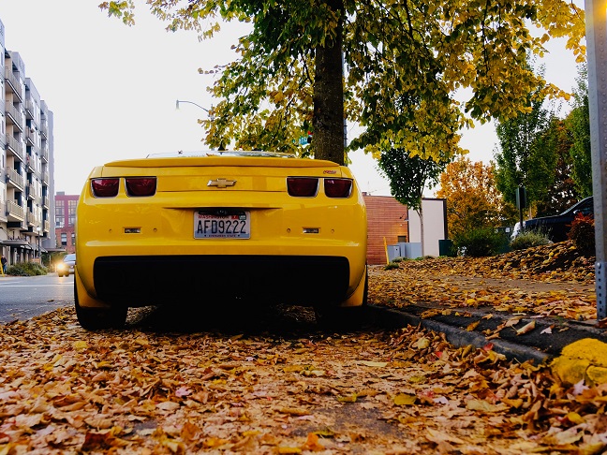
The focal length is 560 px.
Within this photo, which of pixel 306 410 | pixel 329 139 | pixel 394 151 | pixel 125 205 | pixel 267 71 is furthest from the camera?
pixel 394 151

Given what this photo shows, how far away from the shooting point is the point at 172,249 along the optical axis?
3.88m

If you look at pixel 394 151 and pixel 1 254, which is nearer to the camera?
pixel 394 151

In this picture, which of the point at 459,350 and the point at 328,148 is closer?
the point at 459,350

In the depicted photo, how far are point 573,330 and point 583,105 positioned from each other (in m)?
29.5

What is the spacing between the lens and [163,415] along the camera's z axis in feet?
7.86

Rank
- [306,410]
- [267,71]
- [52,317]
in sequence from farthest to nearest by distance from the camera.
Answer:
[267,71], [52,317], [306,410]

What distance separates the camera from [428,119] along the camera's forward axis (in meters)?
9.04

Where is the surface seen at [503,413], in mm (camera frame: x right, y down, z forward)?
(832, 773, 2348)

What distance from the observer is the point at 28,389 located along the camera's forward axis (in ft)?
9.08

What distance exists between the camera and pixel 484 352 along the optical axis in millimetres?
3070

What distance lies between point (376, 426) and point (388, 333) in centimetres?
226

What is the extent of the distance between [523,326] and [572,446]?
1.46 meters

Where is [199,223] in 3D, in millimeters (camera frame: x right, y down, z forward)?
(-722, -30, 3937)

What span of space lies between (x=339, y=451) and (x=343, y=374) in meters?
1.18

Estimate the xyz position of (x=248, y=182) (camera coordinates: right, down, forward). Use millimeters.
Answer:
(-392, -325, 4031)

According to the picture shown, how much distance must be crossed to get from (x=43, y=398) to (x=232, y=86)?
23.4ft

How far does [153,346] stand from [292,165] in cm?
162

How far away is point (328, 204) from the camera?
4051 mm

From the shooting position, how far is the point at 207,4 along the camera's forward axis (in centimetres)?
896

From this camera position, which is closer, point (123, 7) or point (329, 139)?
point (329, 139)

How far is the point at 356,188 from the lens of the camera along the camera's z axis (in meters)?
4.25

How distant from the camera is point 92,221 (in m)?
3.96
